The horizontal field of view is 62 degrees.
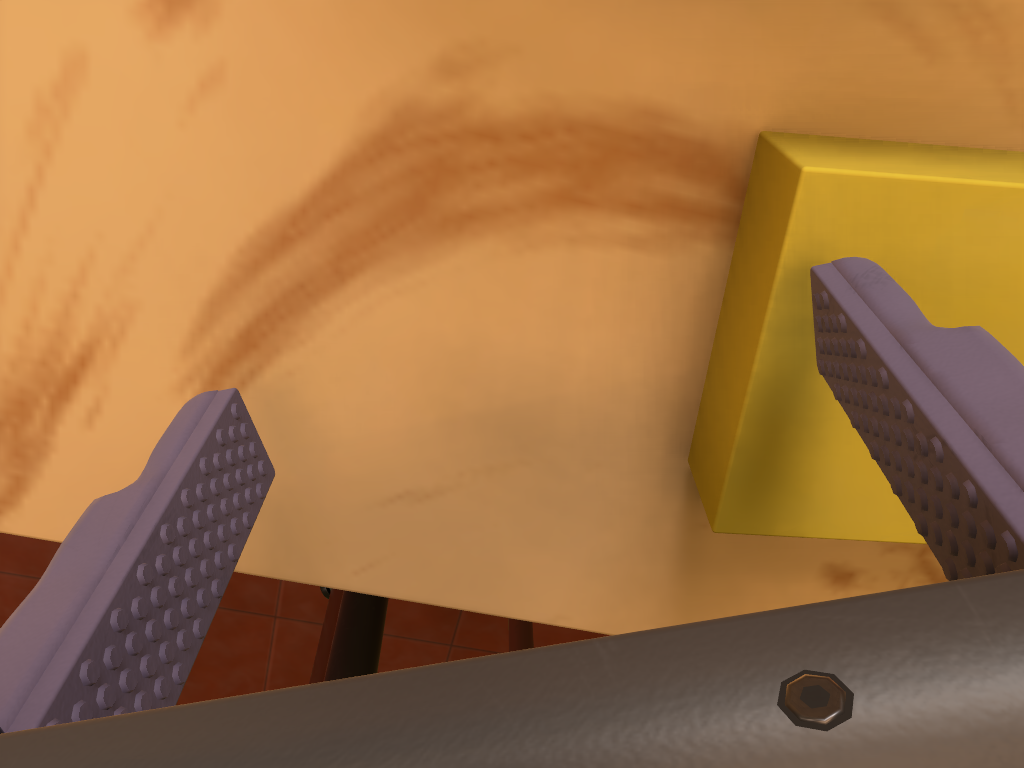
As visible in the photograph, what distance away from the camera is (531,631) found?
0.992m

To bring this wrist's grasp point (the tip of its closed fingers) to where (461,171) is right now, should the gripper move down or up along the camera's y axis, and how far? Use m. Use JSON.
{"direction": "up", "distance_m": 0.042}

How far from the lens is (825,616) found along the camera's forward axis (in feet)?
0.203

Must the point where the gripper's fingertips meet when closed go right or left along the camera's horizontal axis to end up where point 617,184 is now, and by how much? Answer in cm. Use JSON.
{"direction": "right", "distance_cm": 2.0}

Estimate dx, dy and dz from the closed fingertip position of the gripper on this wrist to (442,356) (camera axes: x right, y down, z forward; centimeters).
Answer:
(-1.8, -0.5, 4.1)

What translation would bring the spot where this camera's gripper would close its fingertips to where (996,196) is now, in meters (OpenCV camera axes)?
(0.083, -0.031, -0.003)

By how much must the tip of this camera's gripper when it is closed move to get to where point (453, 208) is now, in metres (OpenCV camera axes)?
(-0.014, -0.035, 0.025)

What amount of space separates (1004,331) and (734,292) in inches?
2.00

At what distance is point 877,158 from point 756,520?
0.077 meters

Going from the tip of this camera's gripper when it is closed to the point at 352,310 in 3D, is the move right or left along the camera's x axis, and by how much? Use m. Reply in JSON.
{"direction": "left", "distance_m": 0.037}

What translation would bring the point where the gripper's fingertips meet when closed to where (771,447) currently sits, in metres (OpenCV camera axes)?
(0.051, 0.014, 0.021)

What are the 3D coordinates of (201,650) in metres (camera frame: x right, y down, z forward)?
(-0.531, 0.456, 1.461)

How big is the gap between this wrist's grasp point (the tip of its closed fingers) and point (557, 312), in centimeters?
4.0

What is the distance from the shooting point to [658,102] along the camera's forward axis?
0.168m

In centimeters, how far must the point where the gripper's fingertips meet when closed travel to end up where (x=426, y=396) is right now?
5.2

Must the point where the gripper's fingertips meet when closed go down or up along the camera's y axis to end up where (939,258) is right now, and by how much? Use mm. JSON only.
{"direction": "up", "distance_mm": 21}

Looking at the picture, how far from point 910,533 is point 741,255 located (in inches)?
2.82

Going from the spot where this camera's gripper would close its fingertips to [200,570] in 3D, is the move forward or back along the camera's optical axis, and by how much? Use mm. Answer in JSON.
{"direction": "back", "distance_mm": 23}

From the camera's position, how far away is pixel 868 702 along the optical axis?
0.181 ft

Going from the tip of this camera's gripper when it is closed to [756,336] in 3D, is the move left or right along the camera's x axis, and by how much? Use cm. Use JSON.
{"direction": "right", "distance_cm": 4.5}
